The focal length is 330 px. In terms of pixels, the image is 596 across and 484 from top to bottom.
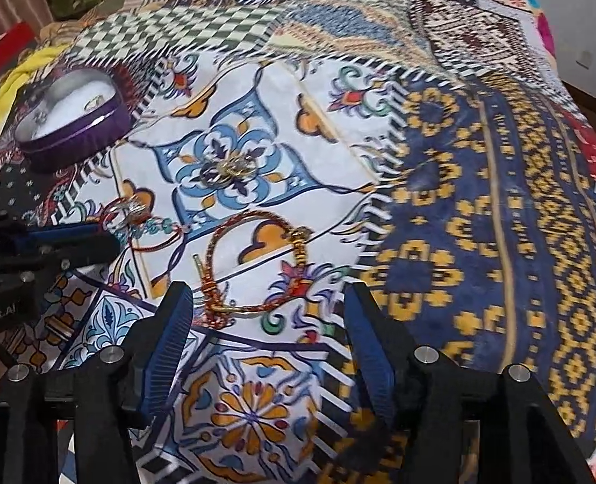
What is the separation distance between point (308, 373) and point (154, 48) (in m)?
0.299

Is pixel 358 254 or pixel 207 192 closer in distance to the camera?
pixel 358 254

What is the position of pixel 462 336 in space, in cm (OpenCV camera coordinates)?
(5.6, 3.3, 10.0)

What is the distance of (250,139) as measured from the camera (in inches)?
8.32

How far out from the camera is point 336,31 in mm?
266

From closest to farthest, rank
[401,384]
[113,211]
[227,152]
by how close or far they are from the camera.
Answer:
[401,384], [113,211], [227,152]

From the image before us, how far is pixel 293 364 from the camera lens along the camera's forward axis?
13.0 cm

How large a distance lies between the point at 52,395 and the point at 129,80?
0.287 meters

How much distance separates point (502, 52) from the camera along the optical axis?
0.396 m

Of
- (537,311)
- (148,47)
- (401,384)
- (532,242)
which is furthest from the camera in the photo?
(148,47)

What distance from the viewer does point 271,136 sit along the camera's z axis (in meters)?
0.211

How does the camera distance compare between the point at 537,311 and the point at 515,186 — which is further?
the point at 515,186

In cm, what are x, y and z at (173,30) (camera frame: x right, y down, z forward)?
(-12.0, -20.9, 26.4)

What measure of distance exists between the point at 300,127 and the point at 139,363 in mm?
178

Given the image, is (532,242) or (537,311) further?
(532,242)

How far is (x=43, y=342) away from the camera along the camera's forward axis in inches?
5.26

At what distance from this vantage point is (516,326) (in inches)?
3.73

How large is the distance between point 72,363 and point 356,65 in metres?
0.262

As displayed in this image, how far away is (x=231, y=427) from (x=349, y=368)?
0.054 metres

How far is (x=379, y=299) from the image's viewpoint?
12.2 cm

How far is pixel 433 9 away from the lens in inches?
17.41

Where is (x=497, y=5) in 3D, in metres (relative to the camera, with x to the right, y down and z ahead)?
(0.412, -0.441, 0.439)

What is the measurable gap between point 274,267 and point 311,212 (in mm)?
40
